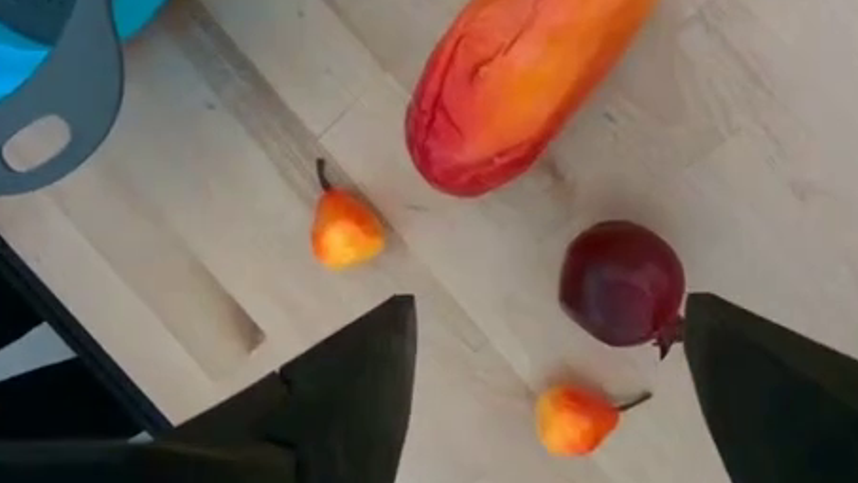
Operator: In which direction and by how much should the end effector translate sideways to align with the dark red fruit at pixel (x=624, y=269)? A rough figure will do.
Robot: 37 mm right
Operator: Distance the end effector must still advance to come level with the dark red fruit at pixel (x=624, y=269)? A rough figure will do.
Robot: 104 mm
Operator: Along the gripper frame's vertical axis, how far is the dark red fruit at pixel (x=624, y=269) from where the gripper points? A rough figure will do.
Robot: 40 mm down
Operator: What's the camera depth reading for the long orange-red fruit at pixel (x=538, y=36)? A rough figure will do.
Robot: 188 mm
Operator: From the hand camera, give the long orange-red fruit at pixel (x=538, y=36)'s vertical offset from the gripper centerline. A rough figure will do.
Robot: 41 mm up
